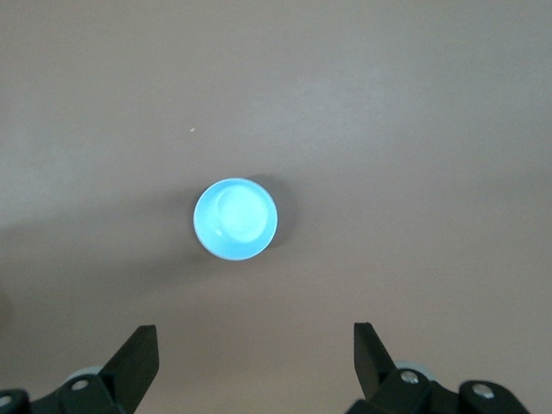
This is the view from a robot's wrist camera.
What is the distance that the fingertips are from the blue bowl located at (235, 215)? about 14.5 inches
